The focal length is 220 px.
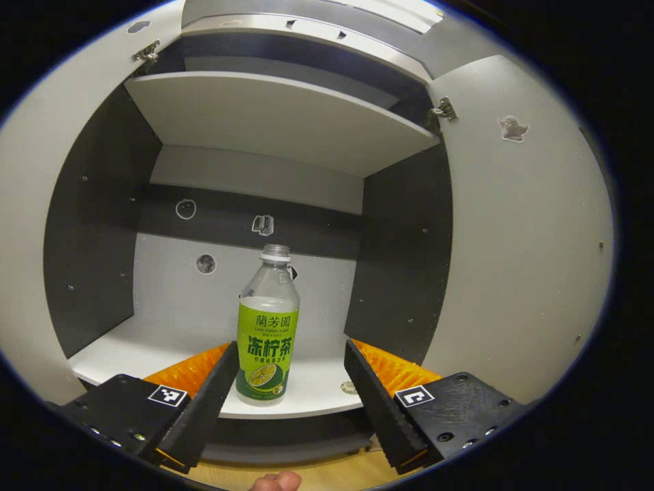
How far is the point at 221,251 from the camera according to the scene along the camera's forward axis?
372 mm

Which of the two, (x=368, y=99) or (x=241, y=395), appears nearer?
(x=241, y=395)

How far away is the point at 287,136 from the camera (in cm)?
33.6

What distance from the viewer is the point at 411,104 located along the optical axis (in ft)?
1.050

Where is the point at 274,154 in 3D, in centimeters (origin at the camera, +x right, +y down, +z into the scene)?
(-10.3, -21.5, 40.5)

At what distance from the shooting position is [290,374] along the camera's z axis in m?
0.270

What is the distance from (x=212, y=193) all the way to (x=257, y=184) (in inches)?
3.54

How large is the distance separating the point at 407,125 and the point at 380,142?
70 mm

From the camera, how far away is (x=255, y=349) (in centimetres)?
17.1

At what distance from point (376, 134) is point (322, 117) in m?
0.092

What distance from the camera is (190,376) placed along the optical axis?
8.0 cm

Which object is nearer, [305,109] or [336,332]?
[305,109]

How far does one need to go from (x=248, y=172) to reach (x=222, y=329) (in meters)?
0.366

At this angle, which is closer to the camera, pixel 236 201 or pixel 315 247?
pixel 236 201

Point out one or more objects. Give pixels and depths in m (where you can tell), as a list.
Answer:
- bottle [268, 327]: 0.172 m
- open cabinet [91, 225]

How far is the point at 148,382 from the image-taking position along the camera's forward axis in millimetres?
55

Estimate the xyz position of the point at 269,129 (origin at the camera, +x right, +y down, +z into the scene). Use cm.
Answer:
(-8.9, -22.5, 31.1)

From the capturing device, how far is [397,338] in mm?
308
